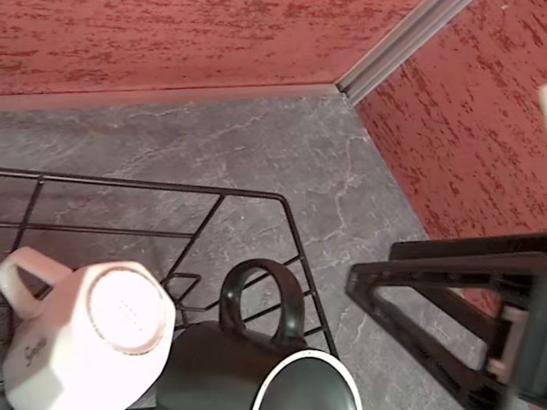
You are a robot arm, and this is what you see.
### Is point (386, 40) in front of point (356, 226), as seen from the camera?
no

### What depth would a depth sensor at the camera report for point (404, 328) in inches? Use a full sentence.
The depth at point (404, 328) is 10.1 inches.

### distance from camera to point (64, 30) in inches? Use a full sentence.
From the lens, point (64, 30) is about 16.9 inches away.

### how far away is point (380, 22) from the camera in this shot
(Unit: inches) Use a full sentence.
The camera sees point (380, 22) at a depth of 29.6 inches.

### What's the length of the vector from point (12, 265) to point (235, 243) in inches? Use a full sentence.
Measured point to point, point (12, 265) and point (235, 243) are 9.9 inches apart.

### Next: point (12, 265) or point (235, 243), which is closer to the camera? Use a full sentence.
Between point (235, 243) and point (12, 265), the nearer to the camera turns out to be point (12, 265).

